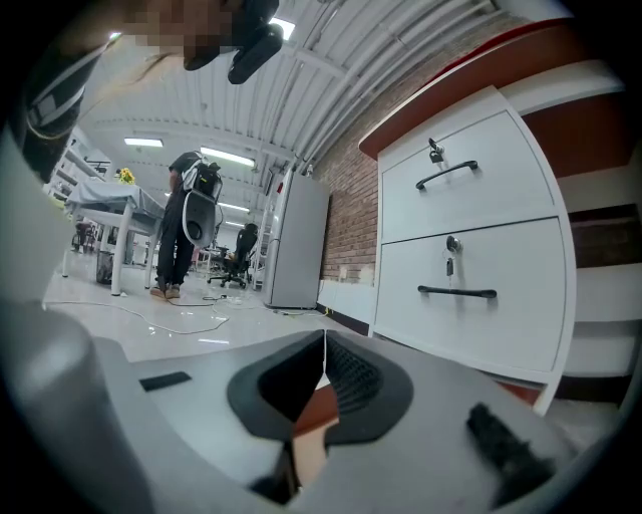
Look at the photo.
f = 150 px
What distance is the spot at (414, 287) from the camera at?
22.9 centimeters
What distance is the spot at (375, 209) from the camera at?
113.5 centimeters
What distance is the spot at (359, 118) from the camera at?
157.3 centimeters
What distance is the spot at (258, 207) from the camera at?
446.9 centimeters
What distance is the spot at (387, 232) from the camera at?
30.4 centimeters
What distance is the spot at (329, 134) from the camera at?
193.1 centimeters
